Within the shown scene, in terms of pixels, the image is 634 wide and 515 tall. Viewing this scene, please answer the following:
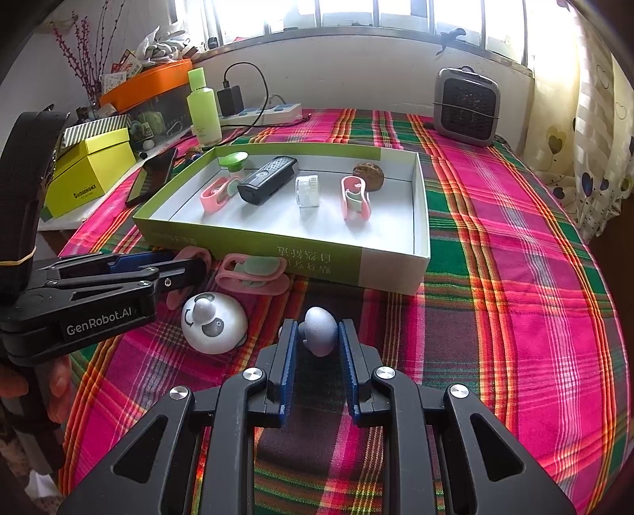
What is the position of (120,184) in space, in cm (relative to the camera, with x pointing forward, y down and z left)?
(35.0, -16.3, 38.7)

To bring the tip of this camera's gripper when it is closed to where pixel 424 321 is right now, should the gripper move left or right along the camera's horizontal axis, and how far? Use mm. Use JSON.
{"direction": "right", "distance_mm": 65}

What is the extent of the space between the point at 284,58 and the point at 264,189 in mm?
527

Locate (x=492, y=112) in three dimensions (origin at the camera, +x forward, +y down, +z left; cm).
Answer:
(26.2, -25.5, -29.4)

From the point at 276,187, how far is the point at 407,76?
0.51 metres

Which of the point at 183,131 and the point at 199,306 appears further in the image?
the point at 183,131

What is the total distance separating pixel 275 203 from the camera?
0.22 m

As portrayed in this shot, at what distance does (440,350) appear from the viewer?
0.12 metres

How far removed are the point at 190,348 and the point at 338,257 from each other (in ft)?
0.36

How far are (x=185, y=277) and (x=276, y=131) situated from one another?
0.34 meters

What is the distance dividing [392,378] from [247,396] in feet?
0.16

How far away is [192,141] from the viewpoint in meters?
0.44

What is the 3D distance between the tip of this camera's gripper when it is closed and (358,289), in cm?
4.2

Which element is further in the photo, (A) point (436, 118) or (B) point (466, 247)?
(A) point (436, 118)

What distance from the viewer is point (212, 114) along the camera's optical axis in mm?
345

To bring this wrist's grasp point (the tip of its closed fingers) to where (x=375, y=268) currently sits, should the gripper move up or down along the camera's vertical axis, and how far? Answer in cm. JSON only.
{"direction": "up", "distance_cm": 3.5}

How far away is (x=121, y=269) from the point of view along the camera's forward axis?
0.13 m

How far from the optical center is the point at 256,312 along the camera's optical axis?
0.15 meters

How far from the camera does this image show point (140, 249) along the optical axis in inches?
8.01

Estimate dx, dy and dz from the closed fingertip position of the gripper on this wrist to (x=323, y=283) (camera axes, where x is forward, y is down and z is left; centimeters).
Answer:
(3.0, -2.5, -0.4)

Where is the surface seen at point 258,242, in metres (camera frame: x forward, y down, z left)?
(0.147, -0.015, 0.035)

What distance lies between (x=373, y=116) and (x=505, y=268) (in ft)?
1.35

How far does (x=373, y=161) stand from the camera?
22.8 centimetres

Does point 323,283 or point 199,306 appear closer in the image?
point 199,306

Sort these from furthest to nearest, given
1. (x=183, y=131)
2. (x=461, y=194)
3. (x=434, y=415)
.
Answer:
(x=183, y=131), (x=461, y=194), (x=434, y=415)

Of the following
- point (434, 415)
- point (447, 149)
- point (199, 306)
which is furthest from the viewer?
point (447, 149)

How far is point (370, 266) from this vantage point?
0.14m
